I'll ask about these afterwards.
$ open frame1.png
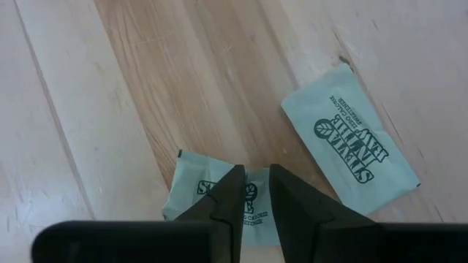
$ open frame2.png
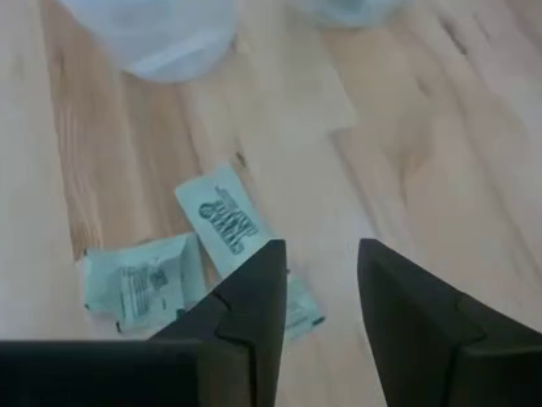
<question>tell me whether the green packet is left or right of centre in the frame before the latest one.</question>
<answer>Right.</answer>
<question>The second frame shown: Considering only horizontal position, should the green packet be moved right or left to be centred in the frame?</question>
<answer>Right.</answer>
